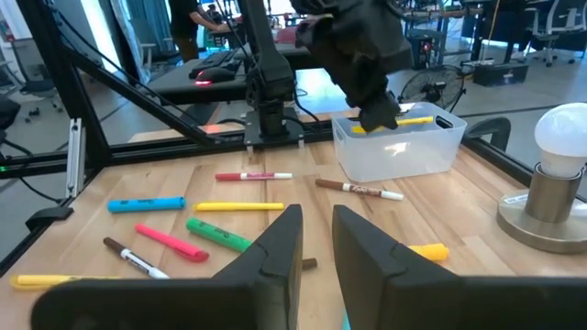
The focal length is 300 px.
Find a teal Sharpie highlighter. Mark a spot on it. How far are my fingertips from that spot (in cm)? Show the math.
Where the fingertips would meet: pixel (319, 217), depth ≈ 10.9 cm
Teal Sharpie highlighter: pixel (168, 203), depth ≈ 45.3 cm
Forward = object depth − fingertip depth = 45.3 − 10.9 = 34.4 cm
Right of the fingertips ≈ -19.7 cm
Down from the fingertips ≈ 3.7 cm
Total distance = √(forward² + right² + down²) = √(34.4² + (-19.7)² + 3.7²) = 39.8 cm
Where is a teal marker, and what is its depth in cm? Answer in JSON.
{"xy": [200, 228], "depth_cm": 39.4}
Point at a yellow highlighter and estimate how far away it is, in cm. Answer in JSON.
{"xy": [23, 282], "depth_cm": 33.9}
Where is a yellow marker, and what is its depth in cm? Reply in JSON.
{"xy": [204, 206], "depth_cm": 44.5}
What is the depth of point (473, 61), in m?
3.76
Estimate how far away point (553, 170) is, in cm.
31.8
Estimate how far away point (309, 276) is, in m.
0.33
